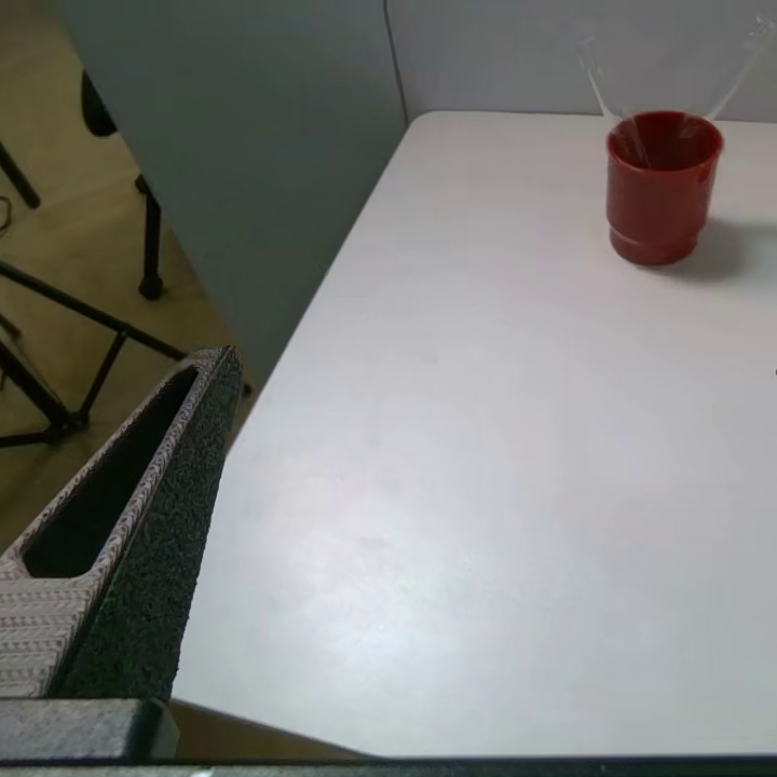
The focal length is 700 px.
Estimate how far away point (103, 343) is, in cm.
178.5
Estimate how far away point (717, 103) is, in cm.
65.4
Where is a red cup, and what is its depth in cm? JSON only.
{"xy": [666, 141], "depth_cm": 53.6}
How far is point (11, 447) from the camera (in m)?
1.477
